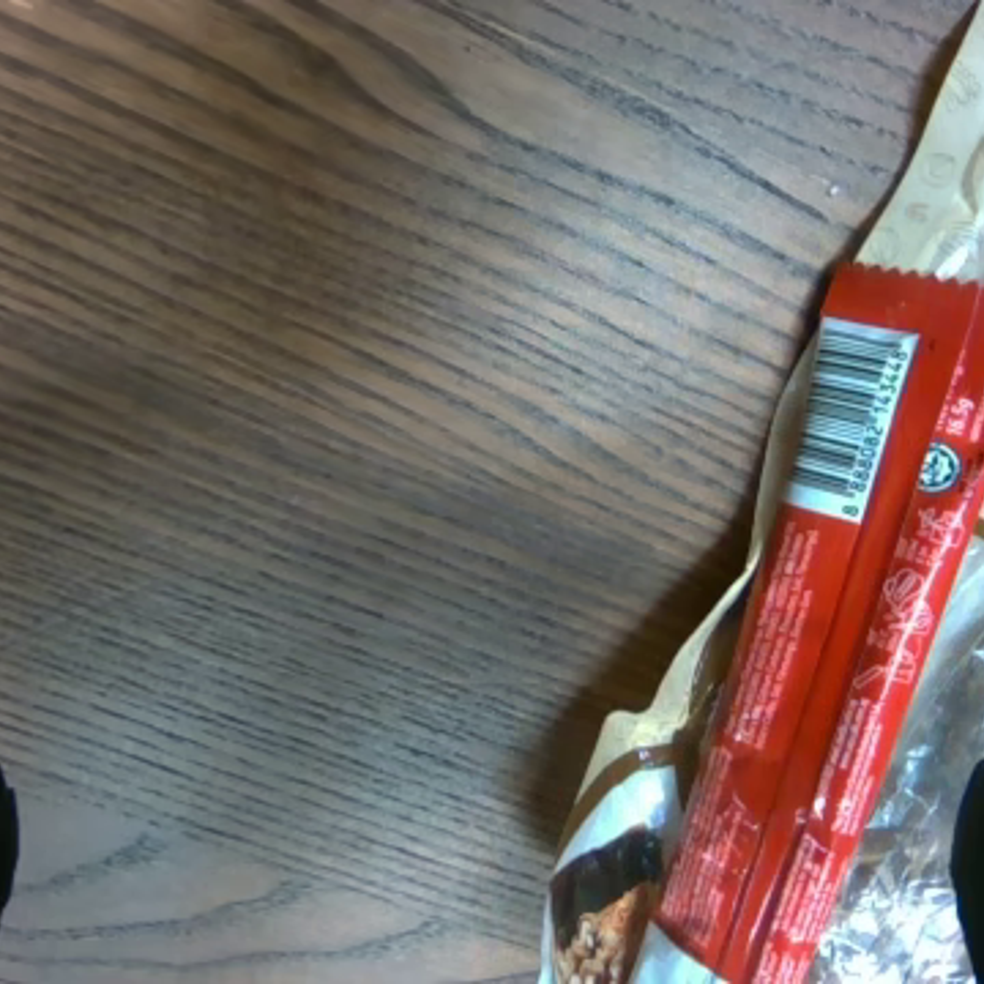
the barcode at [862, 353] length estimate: 3.2 centimetres
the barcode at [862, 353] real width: 1.3 centimetres
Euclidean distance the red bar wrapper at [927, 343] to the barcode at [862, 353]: 1.0 centimetres
